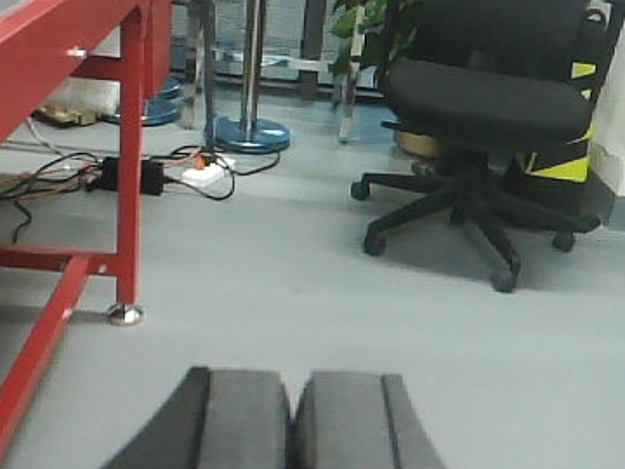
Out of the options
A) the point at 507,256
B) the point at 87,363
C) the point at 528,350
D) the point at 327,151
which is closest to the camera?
the point at 87,363

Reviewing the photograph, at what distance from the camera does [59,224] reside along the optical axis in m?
2.21

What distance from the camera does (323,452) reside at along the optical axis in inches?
3.85

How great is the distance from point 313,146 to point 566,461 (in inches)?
66.55

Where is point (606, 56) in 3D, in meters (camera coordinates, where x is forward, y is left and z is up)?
(2.172, -0.733, 0.445)

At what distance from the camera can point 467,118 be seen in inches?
77.99

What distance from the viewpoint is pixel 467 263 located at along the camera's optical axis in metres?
2.26

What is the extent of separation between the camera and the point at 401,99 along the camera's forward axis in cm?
203.4

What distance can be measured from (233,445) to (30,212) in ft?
7.51

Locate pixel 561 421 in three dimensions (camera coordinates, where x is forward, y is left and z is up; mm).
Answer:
(1658, -478, -358)

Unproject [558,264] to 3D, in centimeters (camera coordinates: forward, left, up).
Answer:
(231.3, -65.7, -8.1)

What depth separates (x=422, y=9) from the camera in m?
2.35

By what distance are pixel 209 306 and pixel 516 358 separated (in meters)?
0.68

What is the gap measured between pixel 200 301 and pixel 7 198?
2.467 ft

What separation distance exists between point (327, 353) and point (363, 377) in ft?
5.52

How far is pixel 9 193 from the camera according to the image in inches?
91.93

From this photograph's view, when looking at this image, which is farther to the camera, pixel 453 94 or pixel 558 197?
pixel 558 197

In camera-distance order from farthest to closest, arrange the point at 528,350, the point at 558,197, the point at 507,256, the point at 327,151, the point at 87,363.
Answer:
1. the point at 327,151
2. the point at 558,197
3. the point at 507,256
4. the point at 528,350
5. the point at 87,363

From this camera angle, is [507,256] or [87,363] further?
[507,256]

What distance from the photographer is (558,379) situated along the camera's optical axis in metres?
1.79

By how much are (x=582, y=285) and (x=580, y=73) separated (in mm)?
652

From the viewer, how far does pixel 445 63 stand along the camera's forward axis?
7.933ft

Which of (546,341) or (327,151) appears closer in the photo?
(546,341)
